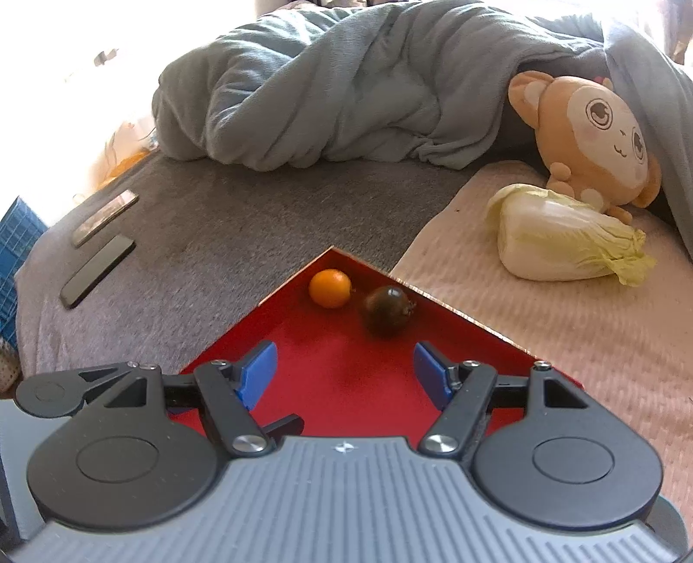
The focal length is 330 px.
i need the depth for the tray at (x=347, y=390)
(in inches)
~9.0 in

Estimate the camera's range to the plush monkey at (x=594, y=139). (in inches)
~9.8 in

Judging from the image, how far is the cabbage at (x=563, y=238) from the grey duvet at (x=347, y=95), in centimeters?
~32.3 cm

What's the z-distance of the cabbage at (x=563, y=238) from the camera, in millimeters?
~233 mm

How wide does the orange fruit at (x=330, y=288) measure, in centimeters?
~3.7 cm

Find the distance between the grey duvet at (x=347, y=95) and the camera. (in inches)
~15.5 in

